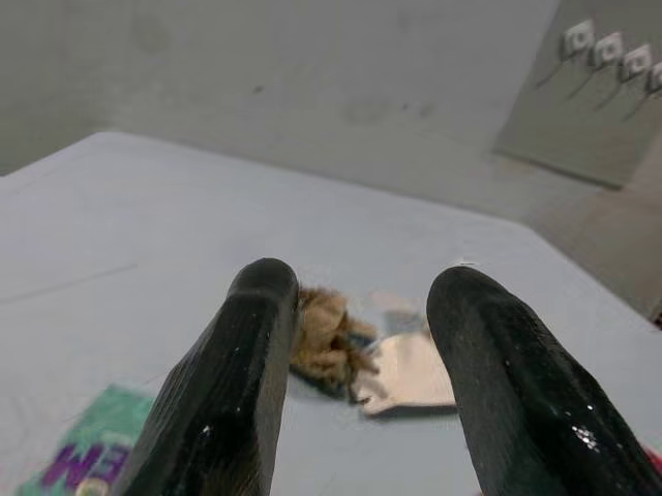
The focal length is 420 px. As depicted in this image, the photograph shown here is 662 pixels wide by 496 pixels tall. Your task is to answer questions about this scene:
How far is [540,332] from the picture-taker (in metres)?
0.070

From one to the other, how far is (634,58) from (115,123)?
0.999 m

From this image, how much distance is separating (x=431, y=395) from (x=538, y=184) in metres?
0.724

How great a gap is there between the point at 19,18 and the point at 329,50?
1.962 feet

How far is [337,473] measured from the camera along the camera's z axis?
0.217 metres

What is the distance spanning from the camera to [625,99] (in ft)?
2.639

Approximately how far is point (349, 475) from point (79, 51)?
930 mm

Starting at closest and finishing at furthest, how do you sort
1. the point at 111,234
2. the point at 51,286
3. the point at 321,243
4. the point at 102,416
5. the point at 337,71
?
the point at 102,416 → the point at 51,286 → the point at 111,234 → the point at 321,243 → the point at 337,71

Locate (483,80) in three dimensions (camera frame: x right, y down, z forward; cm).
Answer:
(28.7, -32.4, 80.6)

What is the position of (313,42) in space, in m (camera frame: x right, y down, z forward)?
(-0.040, -0.392, 0.800)

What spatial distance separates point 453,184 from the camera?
0.854m

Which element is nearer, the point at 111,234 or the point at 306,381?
the point at 306,381

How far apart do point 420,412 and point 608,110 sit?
0.810 metres

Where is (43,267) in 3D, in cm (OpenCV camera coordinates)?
(-21.6, 1.4, 30.9)

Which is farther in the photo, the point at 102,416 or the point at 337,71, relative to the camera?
the point at 337,71

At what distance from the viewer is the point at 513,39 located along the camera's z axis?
0.794 metres

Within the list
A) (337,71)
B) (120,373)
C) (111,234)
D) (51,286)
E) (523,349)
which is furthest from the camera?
(337,71)

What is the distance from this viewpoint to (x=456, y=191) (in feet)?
2.820

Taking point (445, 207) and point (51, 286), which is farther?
point (445, 207)

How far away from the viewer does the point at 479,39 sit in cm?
79.8

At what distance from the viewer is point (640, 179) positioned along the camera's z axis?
34.64 inches

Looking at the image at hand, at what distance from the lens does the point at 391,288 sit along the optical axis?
16.50 inches

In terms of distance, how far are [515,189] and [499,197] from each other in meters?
0.037
